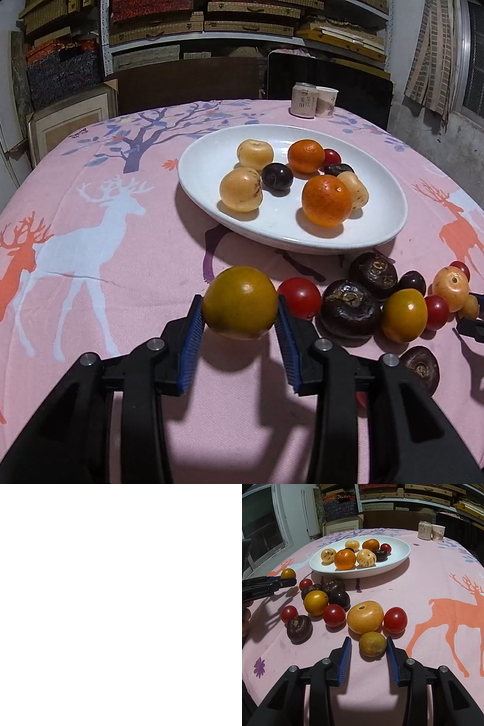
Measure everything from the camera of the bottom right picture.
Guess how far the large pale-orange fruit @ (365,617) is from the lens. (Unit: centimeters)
12.1 centimeters

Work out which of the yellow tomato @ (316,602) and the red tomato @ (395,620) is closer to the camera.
the red tomato

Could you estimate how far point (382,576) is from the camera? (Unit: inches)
8.7 inches

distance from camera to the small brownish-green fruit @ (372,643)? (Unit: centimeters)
10.6 centimeters

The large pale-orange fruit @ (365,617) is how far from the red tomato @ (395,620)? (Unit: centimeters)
3.2 centimeters

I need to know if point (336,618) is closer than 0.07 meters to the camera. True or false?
false

